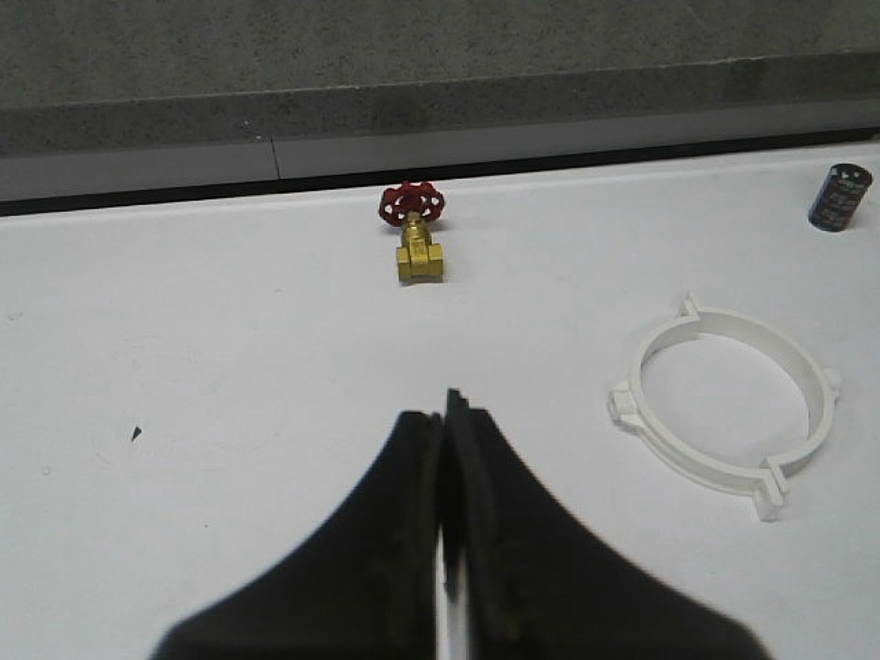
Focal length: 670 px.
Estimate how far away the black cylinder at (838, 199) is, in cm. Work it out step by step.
Physical size ≈ 5.1 cm
Opposite edges: (824, 228), (856, 166)
Size in the image = sqrt((856 - 824)^2 + (228 - 166)^2) = 70 px
Depth = focal length * physical size / size in the image = 670 * 5.1 / 70 = 48.8 cm
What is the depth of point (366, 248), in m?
0.53
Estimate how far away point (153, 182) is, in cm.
56.2
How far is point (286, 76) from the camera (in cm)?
52.2
